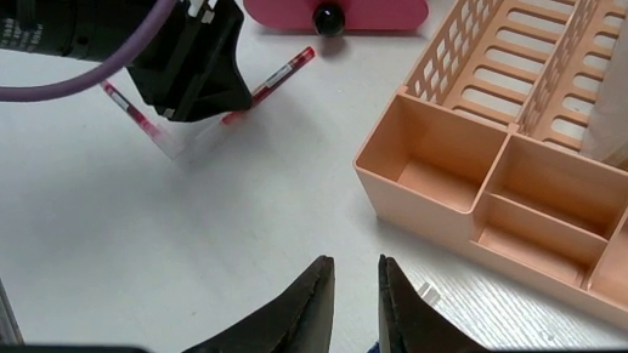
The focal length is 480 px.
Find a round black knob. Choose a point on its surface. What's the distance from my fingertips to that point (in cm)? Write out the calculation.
Where the fingertips would meet: at (355, 268), depth ≈ 14.9 cm
Round black knob: at (328, 17), depth ≈ 42.6 cm
Ahead = object depth − fingertip depth = 42.6 − 14.9 = 27.7 cm
Right of the fingertips ≈ -3.6 cm
Down from the fingertips ≈ -19.5 cm
Distance = √(ahead² + right² + down²) = √(27.7² + (-3.6)² + (-19.5)²) = 34.1 cm
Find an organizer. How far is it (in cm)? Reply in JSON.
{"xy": [470, 163], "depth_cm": 35.5}
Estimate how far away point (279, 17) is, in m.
0.46
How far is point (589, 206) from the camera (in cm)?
31.9
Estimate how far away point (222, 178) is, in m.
0.43
